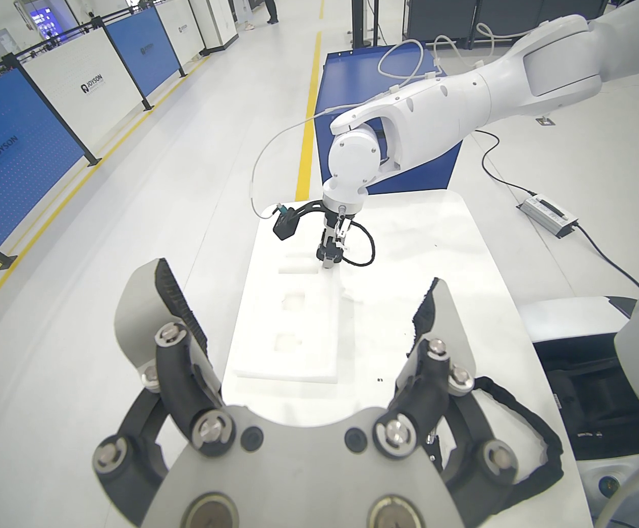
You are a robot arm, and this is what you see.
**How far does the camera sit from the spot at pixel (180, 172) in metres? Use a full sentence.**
The distance between the lens and the spot at pixel (180, 172) is 2.16 m.

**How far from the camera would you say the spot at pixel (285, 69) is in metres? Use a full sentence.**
Measured from the camera, the spot at pixel (285, 69) is 3.46 m away.

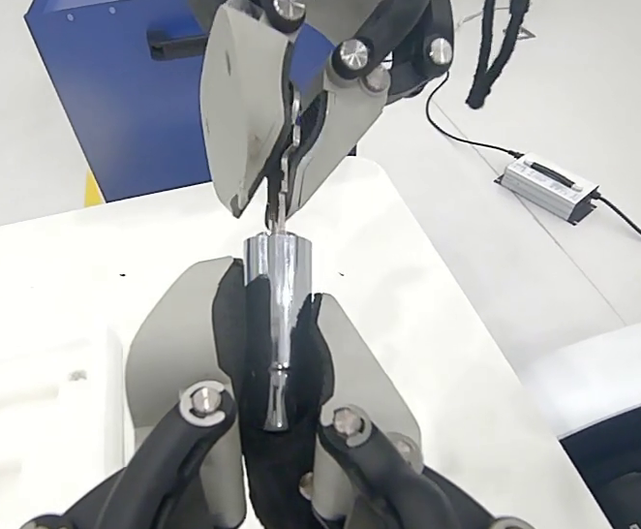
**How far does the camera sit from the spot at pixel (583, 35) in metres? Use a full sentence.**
The distance between the lens and the spot at pixel (583, 35) is 2.39 m.

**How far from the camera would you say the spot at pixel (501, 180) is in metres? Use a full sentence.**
Measured from the camera, the spot at pixel (501, 180) is 1.61 m away.

